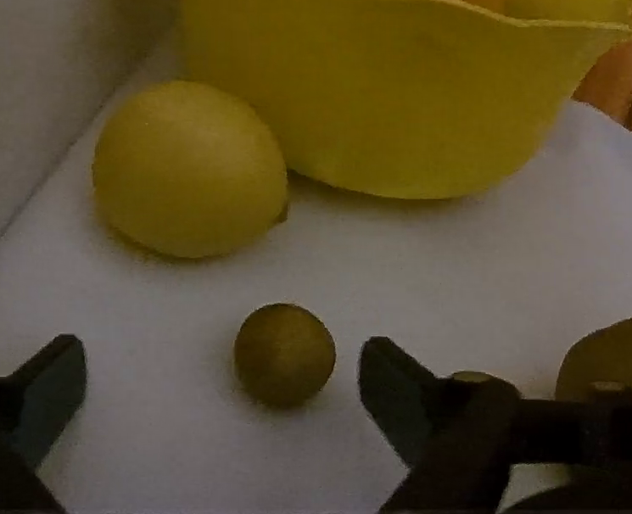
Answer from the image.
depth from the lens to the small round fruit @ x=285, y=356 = 0.156 meters
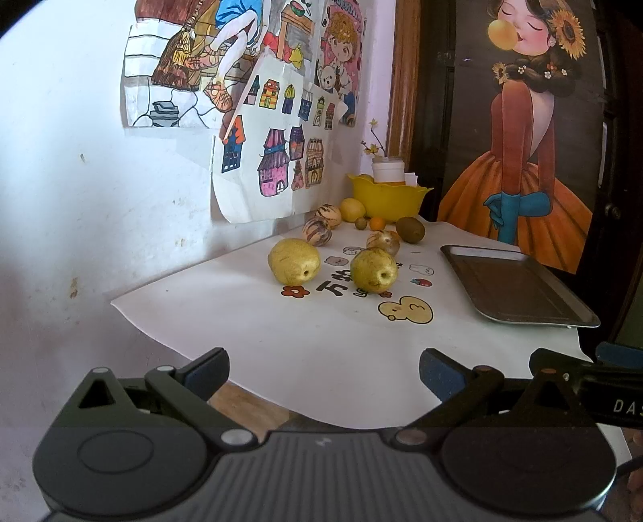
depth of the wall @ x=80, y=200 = 0.195 meters
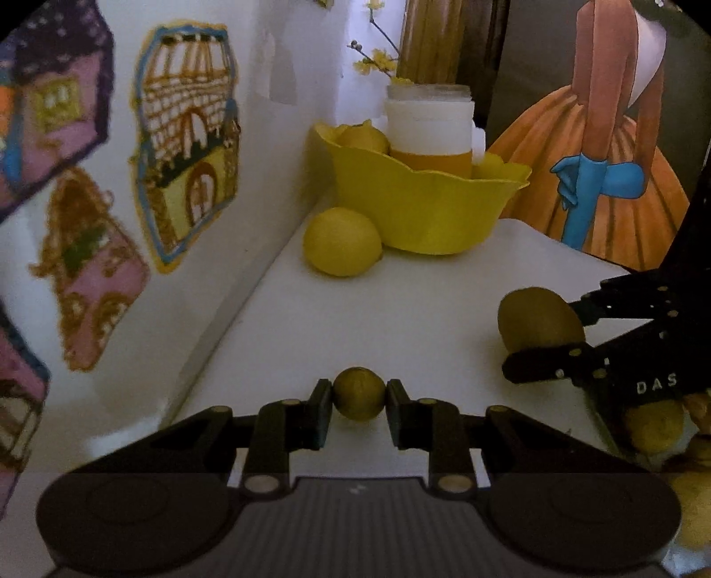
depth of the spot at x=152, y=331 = 0.114 meters
